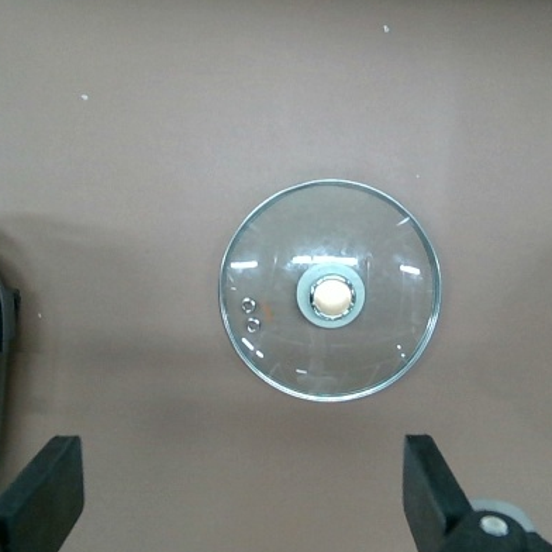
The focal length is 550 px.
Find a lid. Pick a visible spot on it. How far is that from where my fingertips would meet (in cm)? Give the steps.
Where the fingertips would meet: pixel (244, 447), depth ≈ 16.4 cm
Lid: pixel (328, 285), depth ≈ 57.2 cm
Forward = object depth - fingertip depth = 57.2 - 16.4 = 40.8 cm
Right of the fingertips ≈ 6.2 cm
Down from the fingertips ≈ -1.7 cm
Straight-line distance = √(forward² + right² + down²) = √(40.8² + 6.2² + (-1.7)²) = 41.3 cm
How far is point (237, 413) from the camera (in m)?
0.60
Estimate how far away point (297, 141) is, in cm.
60.0
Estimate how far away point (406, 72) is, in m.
0.60
